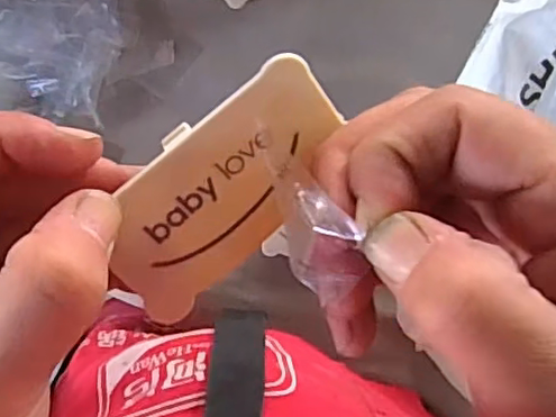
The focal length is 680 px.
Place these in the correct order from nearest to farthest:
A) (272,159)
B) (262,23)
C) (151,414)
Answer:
1. (272,159)
2. (151,414)
3. (262,23)

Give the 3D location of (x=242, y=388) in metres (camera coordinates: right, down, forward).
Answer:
(-0.020, 0.095, 0.362)

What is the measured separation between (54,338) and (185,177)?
0.052m

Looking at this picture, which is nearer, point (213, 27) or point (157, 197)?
point (157, 197)

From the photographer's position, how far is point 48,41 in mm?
544

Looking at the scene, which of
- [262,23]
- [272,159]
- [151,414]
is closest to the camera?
[272,159]

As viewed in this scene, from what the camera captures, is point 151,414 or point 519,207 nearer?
point 519,207

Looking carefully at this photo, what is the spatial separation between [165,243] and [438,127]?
7.6 centimetres

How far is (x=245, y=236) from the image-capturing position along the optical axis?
0.619 feet

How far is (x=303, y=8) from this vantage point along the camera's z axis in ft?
1.789

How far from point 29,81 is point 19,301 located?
17.30 inches

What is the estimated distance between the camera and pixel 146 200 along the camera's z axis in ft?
0.568

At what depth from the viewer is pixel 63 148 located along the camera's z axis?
16.5 cm

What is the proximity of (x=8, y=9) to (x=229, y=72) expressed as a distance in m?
0.188

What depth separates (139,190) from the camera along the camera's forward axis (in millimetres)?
171

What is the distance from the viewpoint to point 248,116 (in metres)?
0.173

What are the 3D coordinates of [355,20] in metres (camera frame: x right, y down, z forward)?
(0.061, -0.150, 0.545)

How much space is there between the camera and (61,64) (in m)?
0.545

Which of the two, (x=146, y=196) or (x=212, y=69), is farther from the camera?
(x=212, y=69)

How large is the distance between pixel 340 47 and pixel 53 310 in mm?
436

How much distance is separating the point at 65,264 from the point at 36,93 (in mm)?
435

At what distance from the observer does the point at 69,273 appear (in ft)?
0.477

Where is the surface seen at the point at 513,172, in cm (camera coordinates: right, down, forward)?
(5.2, -0.8, 15.7)
